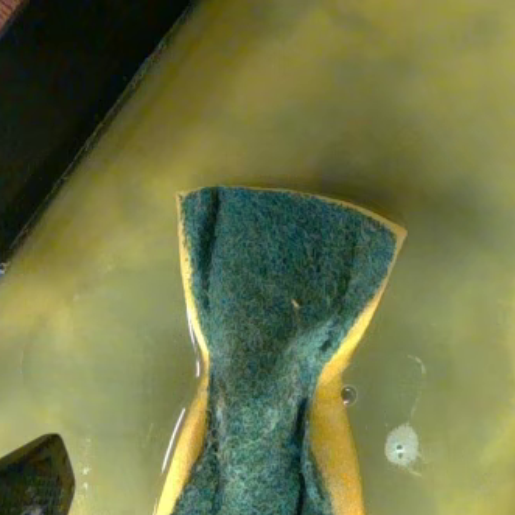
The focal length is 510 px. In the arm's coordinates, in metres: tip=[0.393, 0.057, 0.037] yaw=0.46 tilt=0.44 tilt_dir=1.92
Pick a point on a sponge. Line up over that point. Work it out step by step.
Sponge: at (288, 251)
Where the gripper would land: (316, 439)
Offset right in the picture ≈ -0.006 m
Offset up in the picture ≈ 0.039 m
Picture right, in the arm's axes = (cos(yaw), sin(yaw)) = (cos(0.46), sin(0.46)) = (0.896, 0.444)
Picture up, in the arm's axes = (-sin(yaw), cos(yaw)) = (-0.444, 0.896)
Move = offset right × picture right + offset up × picture up = -0.006 × (0.896, 0.444) + 0.039 × (-0.444, 0.896) = (-0.023, 0.032) m
Goal = tip + move = (0.393, 0.057) + (-0.023, 0.032) = (0.370, 0.089) m
Distance to move = √((-0.023)² + 0.032²) = 0.039 m
Lined up to begin with (within 0.02 m)? 0.039 ≥ 0.02, so no
